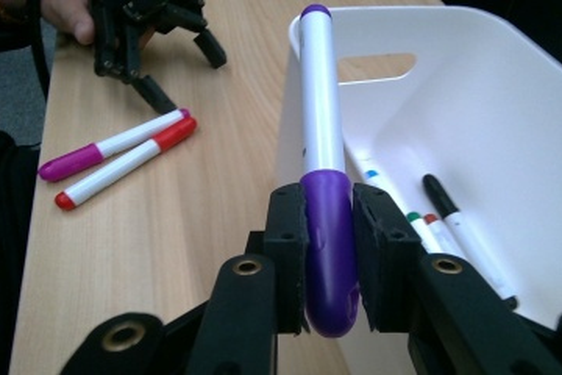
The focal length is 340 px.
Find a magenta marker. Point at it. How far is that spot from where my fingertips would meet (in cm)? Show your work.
Where the fingertips would meet: at (326, 207), depth ≈ 11.2 cm
Magenta marker: at (69, 164), depth ≈ 27.7 cm
Ahead = object depth − fingertip depth = 27.7 − 11.2 = 16.5 cm
Right of the fingertips ≈ -19.8 cm
Down from the fingertips ≈ -2.5 cm
Total distance = √(ahead² + right² + down²) = √(16.5² + (-19.8)² + (-2.5)²) = 25.9 cm
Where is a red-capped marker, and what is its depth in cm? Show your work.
Location: (167, 138)
Opposite edges: (59, 205), (196, 121)
Size in pixels = √((196 − 59)² + (205 − 121)²) = 161 px
Real size ≈ 13.4 cm
Depth = focal length × real size ÷ size in pixels = 340 × 13.4 ÷ 161 = 28.3 cm
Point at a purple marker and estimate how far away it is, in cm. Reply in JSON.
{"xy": [333, 288], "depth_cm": 9.1}
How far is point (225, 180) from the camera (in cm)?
31.0
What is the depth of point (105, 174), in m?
0.279
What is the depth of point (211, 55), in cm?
38.5
